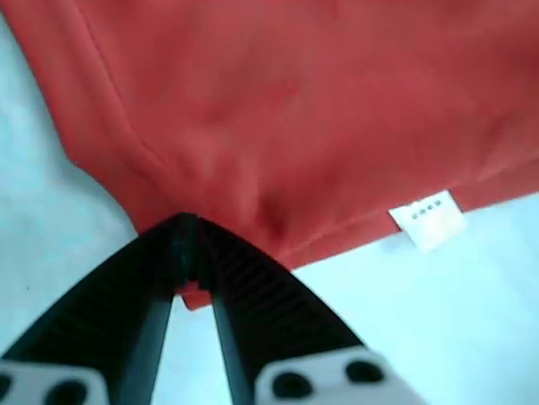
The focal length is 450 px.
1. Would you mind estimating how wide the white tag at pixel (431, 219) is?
1.6 cm
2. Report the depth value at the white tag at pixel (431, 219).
13.2 cm
